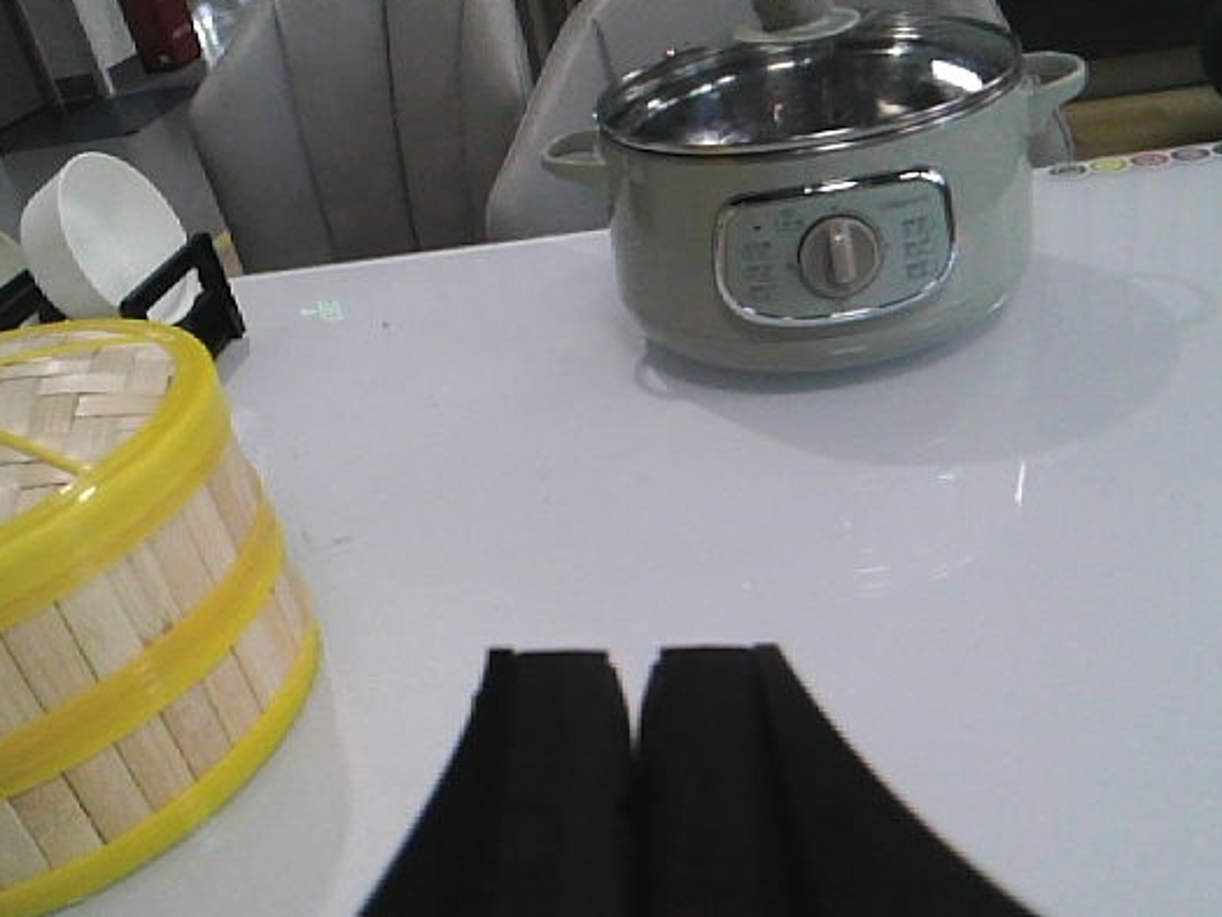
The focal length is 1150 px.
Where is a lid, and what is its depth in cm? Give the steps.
Pixel: (829, 78)
Edges: (639, 70), (1018, 45)
Apparent span = sqrt((1018 - 639)^2 + (70 - 45)^2) = 380 px
Real span ≈ 21.7 cm
Distance = focal length * real span / apparent span = 1150 * 21.7 / 380 = 65.7 cm
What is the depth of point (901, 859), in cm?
8.2
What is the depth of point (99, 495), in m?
0.39
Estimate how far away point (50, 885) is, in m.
0.41
